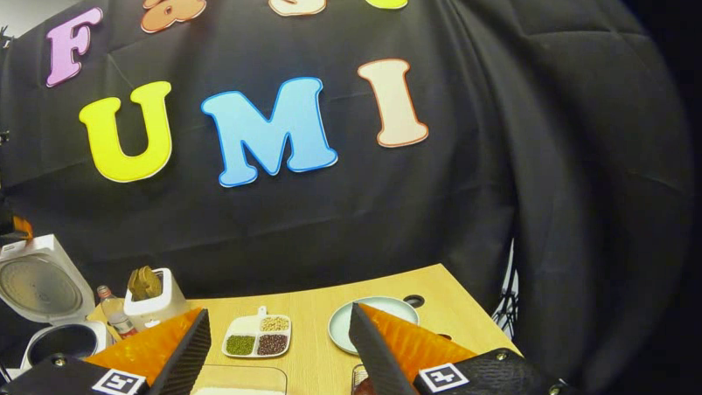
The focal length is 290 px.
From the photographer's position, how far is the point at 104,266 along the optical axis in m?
0.66

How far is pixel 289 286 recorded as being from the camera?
2.761ft

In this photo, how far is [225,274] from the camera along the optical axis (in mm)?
783

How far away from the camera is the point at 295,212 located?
2.660 ft

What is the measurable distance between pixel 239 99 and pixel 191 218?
16.72 inches

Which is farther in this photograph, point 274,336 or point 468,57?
point 468,57

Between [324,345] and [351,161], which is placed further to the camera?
[351,161]

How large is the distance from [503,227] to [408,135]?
0.47 meters

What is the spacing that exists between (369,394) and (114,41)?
1236mm

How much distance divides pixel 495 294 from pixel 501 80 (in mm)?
843

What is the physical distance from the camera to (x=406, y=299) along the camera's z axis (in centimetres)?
66.5

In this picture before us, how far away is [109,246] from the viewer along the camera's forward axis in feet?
2.16

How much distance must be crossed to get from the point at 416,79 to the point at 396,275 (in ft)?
2.25

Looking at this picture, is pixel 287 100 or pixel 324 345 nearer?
pixel 324 345

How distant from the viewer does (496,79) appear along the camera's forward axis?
2.551ft

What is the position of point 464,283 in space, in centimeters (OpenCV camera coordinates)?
(41.9, 33.3, 90.7)

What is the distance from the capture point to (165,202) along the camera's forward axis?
699 millimetres

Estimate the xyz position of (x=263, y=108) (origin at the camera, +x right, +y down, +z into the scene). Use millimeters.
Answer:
(-238, -289, 740)

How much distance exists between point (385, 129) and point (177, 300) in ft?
2.55

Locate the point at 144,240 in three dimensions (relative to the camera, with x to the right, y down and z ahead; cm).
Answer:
(-62.5, 15.9, 69.4)

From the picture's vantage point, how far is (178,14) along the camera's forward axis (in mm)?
601
